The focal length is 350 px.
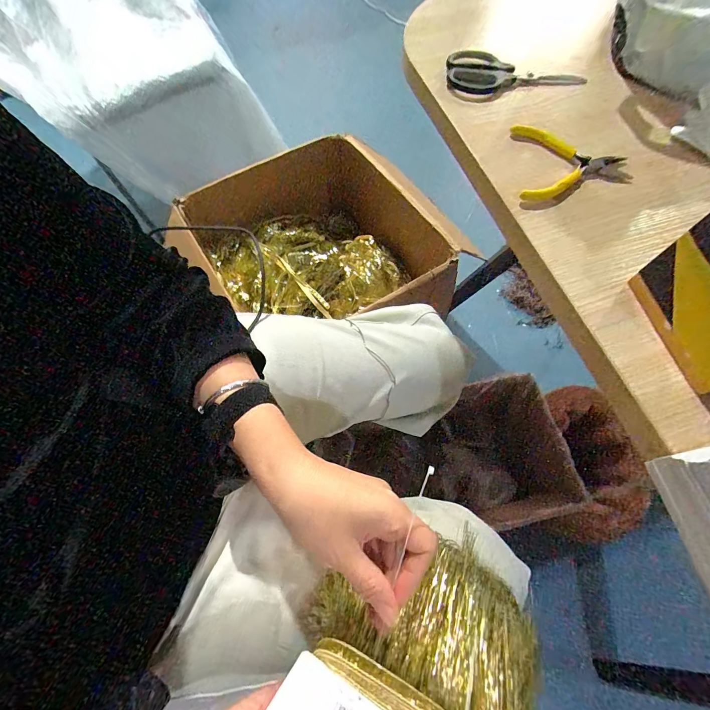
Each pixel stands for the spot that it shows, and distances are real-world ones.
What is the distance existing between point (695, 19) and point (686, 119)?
8.2cm

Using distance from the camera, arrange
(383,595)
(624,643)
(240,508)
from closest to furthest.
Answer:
(383,595)
(240,508)
(624,643)

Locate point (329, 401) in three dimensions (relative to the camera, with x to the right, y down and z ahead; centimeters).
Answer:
(-3.4, 6.2, 45.9)

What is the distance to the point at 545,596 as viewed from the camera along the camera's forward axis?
830 mm

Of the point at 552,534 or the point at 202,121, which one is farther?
the point at 202,121

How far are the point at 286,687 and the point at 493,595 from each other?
20.3cm

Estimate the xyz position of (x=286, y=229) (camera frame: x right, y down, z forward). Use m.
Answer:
(-0.181, -0.330, 0.911)

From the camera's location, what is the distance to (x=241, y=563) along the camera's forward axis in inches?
13.73

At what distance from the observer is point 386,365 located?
464 millimetres

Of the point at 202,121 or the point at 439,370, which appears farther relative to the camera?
the point at 202,121

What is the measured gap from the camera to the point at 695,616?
65.1cm

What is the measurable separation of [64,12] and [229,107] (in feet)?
1.307

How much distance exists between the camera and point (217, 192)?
0.887 metres

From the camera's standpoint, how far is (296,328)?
18.81 inches

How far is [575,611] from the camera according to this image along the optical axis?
0.787 metres

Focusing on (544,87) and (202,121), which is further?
(202,121)

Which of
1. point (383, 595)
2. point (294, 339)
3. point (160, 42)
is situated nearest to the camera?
point (383, 595)

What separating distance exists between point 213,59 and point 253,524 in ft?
3.703

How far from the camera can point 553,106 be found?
398mm

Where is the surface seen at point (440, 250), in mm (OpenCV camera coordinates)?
(187, -228, 756)

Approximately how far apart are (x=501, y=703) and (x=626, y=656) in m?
0.738

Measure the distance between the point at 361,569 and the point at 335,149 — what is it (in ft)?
2.837

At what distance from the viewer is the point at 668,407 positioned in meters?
0.248
